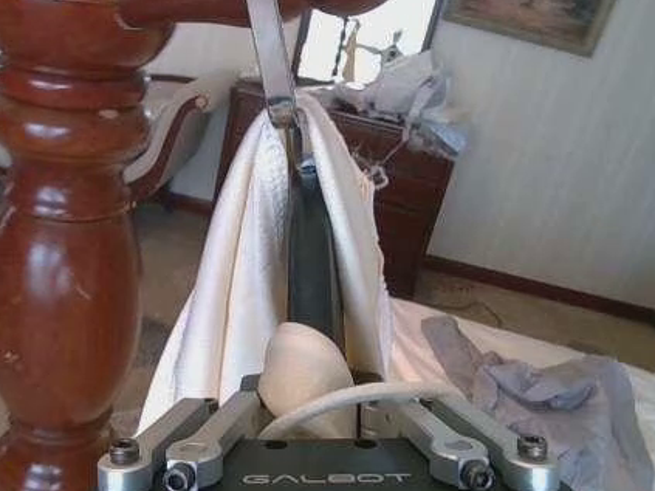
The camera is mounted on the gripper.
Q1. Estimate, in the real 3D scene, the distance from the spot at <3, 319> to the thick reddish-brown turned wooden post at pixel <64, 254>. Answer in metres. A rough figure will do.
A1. The real-world distance between the spot at <3, 319> and the thick reddish-brown turned wooden post at pixel <64, 254> is approximately 0.04 m.

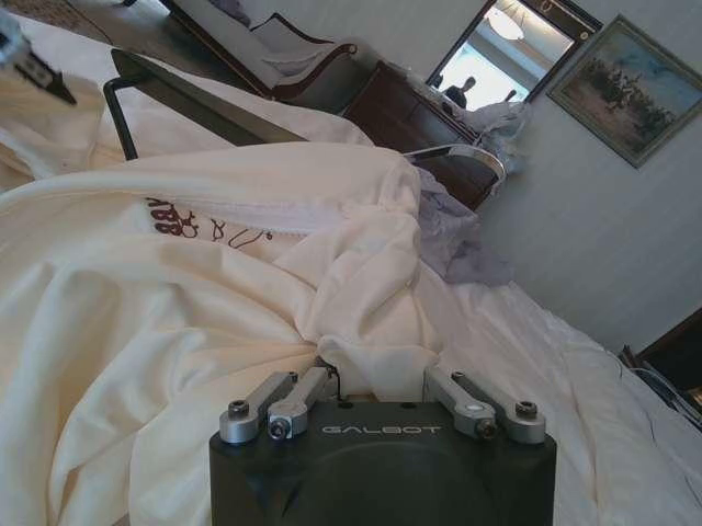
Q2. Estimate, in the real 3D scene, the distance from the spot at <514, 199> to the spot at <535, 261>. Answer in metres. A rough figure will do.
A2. The real-world distance between the spot at <514, 199> and the spot at <535, 261> is approximately 0.47 m.

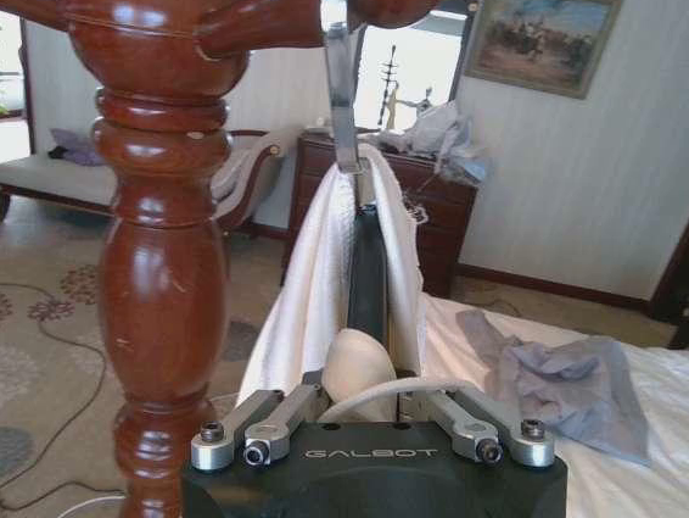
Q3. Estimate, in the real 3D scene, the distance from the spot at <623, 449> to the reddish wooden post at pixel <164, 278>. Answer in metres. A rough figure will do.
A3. The real-world distance between the spot at <623, 449> and the reddish wooden post at pixel <164, 278> is approximately 1.22 m.

